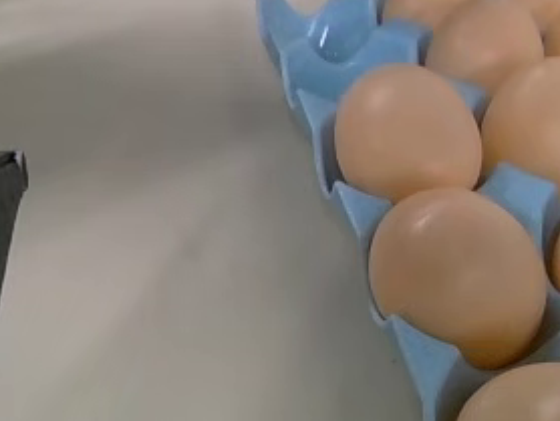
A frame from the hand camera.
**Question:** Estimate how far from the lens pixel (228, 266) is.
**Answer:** 245 mm

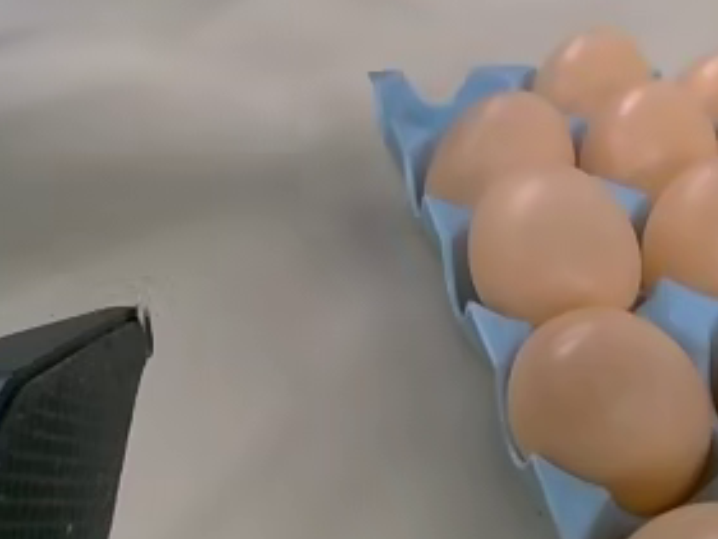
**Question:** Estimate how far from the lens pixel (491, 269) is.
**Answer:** 244 mm

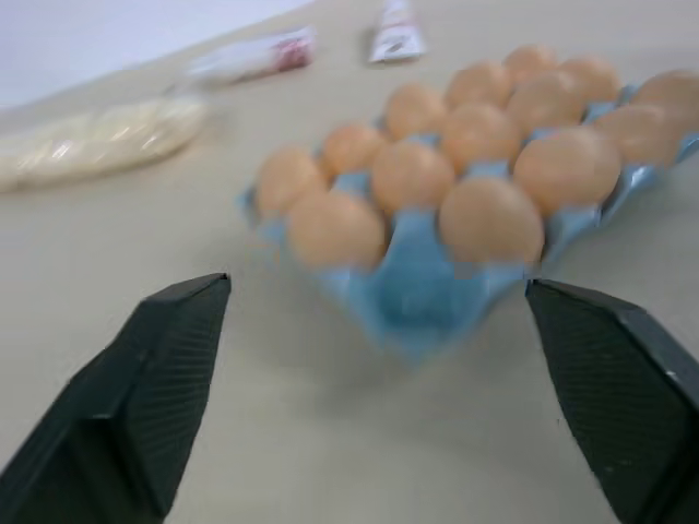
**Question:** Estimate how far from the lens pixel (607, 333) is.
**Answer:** 71 mm

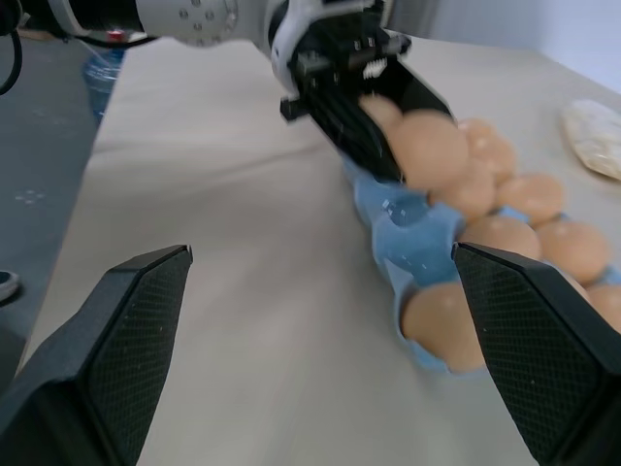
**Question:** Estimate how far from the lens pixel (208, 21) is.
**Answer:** 259 mm

